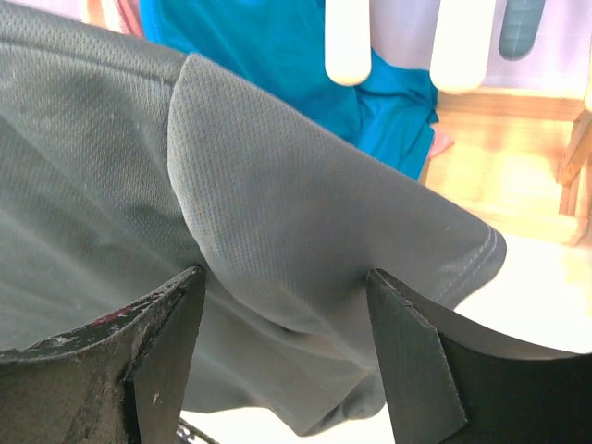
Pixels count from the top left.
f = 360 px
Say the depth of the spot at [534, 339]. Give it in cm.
Around 44.7 centimetres
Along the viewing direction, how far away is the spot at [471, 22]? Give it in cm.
Around 17.0 centimetres
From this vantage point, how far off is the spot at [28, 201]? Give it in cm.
Around 12.2 centimetres
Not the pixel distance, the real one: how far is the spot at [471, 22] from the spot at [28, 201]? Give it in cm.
Around 20.1 centimetres
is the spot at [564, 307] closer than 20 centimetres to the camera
No
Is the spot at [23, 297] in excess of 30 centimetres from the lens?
No
